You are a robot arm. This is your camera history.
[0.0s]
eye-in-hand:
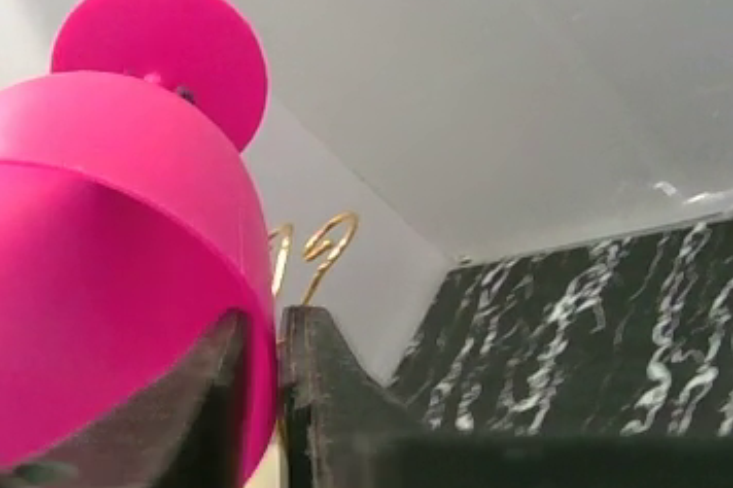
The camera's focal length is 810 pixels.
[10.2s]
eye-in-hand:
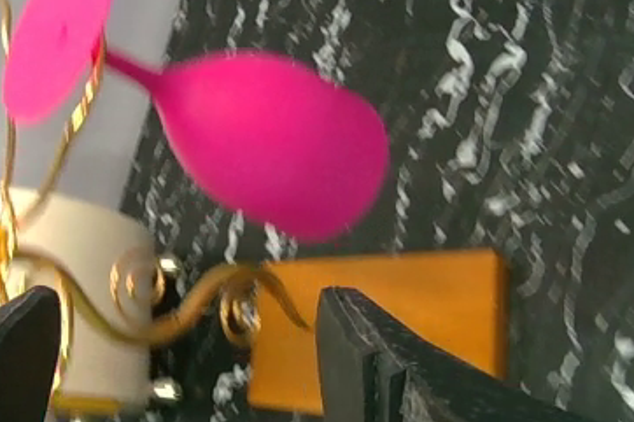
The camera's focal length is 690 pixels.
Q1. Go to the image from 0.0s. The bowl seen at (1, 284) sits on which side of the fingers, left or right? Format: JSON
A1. {"result": "left"}

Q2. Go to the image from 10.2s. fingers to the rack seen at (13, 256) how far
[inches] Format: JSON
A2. {"result_in": 7.7}

